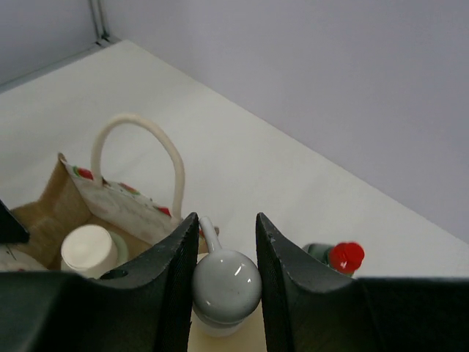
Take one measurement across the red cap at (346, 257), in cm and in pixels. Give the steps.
Real size ≈ 3.3 cm
Opposite edges: (328, 257), (363, 257)
Apparent size = 363 - 328 = 35 px
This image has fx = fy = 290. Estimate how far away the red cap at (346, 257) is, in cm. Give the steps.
Depth = focal length · real size / apparent size = 290 · 3.3 / 35 = 27.3 cm
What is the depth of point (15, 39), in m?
0.662
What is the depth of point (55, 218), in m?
0.345
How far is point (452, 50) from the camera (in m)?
0.396
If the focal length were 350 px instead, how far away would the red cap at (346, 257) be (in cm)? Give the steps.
Depth = focal length · real size / apparent size = 350 · 3.3 / 35 = 33.0 cm
